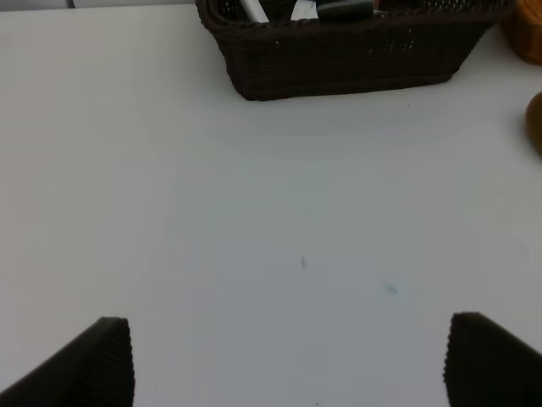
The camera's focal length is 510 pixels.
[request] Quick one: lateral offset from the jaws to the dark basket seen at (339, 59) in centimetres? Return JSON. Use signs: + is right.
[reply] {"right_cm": 5.0}
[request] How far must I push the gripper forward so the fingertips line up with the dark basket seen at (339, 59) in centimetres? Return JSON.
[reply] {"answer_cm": 32.6}
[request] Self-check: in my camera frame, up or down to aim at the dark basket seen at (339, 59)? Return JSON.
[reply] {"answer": "up"}
